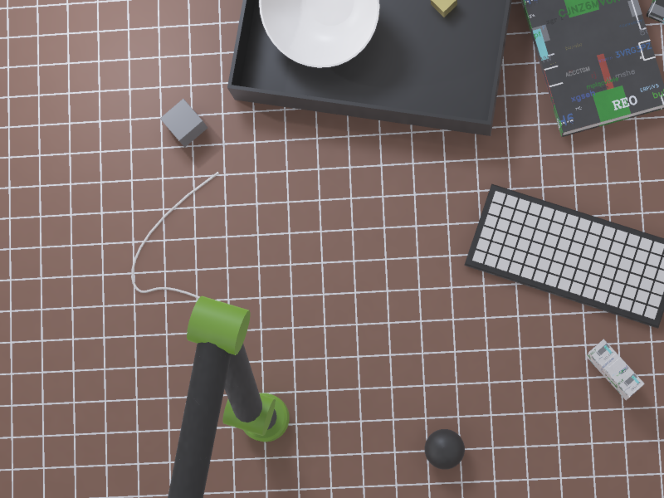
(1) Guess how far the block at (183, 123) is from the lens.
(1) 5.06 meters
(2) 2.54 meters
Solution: 2
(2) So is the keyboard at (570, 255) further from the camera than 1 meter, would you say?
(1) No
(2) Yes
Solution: 2
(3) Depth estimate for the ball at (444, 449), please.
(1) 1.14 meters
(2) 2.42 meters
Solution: 2
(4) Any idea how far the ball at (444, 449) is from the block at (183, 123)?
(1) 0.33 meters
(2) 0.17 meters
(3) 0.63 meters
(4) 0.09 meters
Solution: 3
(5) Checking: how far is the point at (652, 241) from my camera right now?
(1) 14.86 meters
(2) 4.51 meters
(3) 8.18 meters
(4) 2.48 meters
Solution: 4
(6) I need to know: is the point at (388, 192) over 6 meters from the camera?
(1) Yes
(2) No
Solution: 2
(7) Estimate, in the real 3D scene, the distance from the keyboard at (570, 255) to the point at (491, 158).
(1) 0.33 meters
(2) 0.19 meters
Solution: 2
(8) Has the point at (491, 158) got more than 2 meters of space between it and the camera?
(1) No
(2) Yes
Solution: 2
